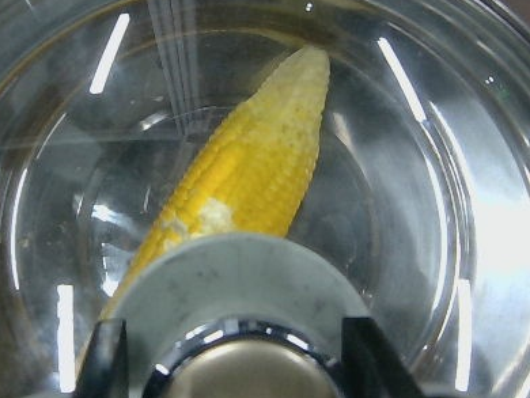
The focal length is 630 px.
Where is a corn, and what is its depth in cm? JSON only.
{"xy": [245, 184], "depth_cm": 22.7}
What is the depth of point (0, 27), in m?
0.190
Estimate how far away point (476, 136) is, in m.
0.216
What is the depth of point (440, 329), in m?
0.254
